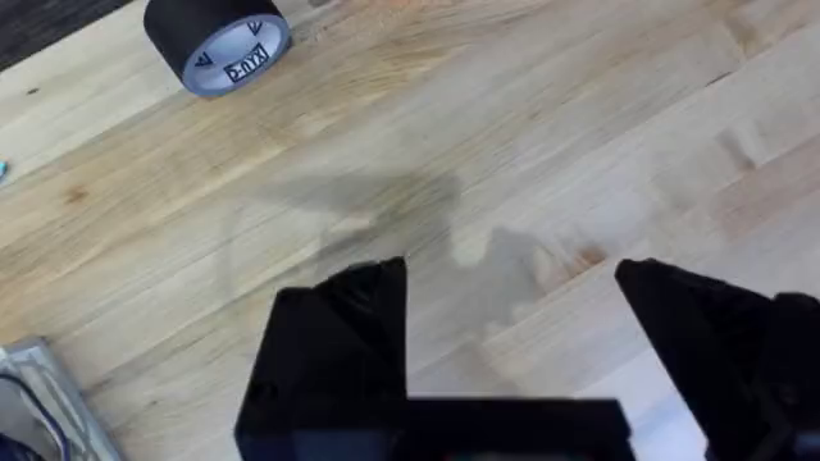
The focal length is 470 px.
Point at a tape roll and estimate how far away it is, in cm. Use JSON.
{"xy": [249, 39], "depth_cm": 39.9}
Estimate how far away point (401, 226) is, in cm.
41.5
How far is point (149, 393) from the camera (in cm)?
40.3
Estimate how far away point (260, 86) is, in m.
0.410
